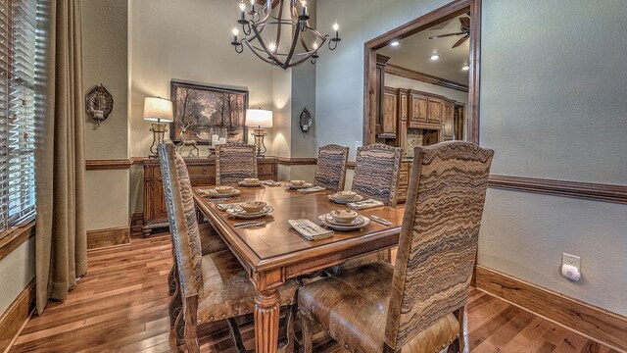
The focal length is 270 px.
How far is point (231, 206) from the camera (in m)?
1.604
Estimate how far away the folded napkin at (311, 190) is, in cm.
222.7
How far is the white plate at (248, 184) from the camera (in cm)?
244.3
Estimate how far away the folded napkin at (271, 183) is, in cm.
260.5
